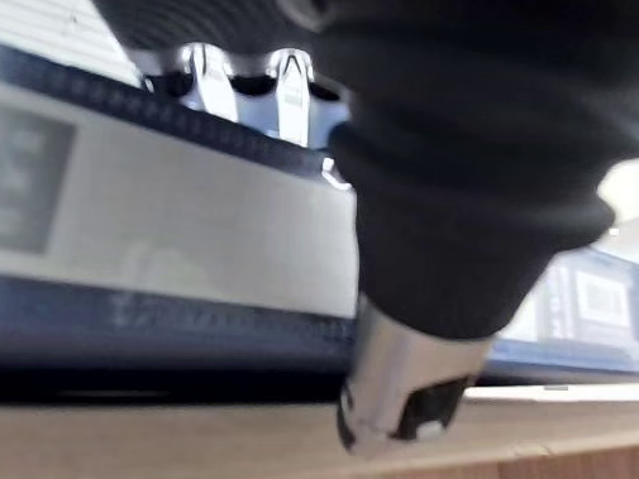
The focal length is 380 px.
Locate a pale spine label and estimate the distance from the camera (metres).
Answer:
(189,235), 0.084 metres

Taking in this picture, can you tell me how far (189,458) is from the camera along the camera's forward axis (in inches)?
3.67

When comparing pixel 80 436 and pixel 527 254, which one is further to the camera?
pixel 80 436

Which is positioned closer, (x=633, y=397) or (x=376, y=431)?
(x=376, y=431)

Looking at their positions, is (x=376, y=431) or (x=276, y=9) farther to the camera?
(x=376, y=431)

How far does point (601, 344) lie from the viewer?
5.53 inches

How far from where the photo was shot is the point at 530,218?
0.058 metres

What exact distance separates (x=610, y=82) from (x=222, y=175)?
0.071 meters

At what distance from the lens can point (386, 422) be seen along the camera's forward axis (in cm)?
8.4

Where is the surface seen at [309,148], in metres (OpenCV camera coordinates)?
(-0.003, -0.024, 0.100)

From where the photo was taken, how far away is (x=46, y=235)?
75 millimetres

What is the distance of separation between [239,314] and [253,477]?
4.9cm

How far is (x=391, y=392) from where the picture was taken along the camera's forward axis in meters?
0.079

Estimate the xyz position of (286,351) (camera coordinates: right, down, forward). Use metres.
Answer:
(-0.007, 0.025, 0.085)

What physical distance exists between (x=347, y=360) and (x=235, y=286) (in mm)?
32

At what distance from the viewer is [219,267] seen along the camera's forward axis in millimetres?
85

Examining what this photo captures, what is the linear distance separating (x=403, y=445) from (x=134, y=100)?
0.097 meters

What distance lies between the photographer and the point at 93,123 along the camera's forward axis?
0.078 m
